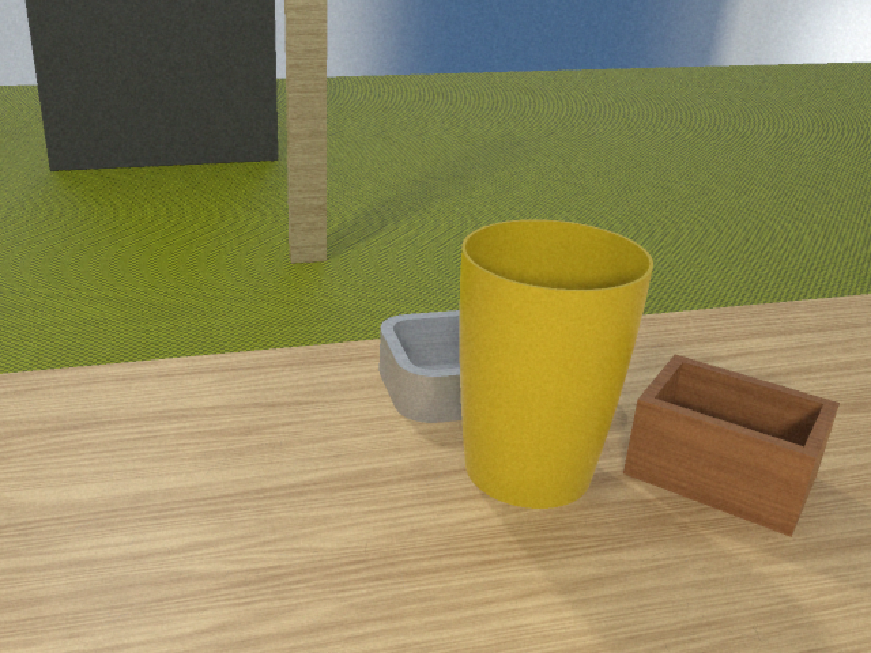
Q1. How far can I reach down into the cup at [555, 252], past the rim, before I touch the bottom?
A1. 0.113 meters

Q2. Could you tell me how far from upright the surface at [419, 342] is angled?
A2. 0°

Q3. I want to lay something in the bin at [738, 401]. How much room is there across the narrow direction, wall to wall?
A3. 0.044 meters

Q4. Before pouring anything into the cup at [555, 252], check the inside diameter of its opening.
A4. 0.079 meters

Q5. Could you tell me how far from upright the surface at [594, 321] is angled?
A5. 1°

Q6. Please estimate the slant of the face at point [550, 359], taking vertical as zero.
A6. 3°

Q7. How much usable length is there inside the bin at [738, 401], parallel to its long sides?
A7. 0.066 meters

